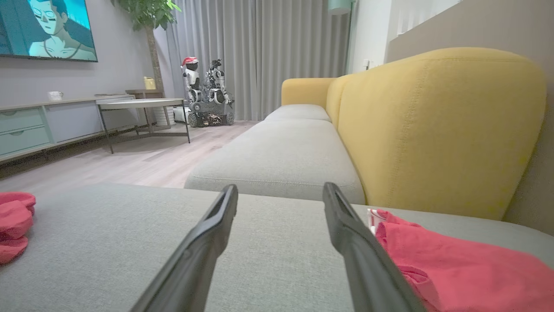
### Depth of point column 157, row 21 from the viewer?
2.75m.

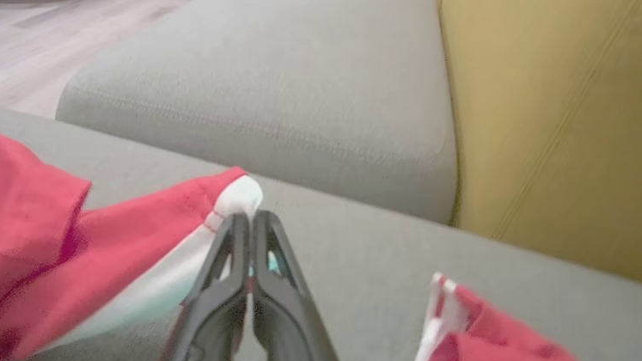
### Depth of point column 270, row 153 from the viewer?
0.52m.

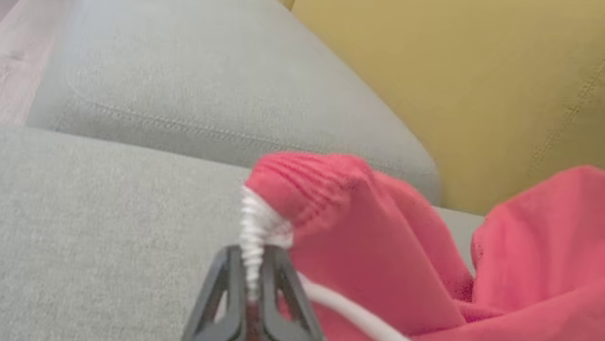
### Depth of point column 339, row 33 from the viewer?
1.22m.

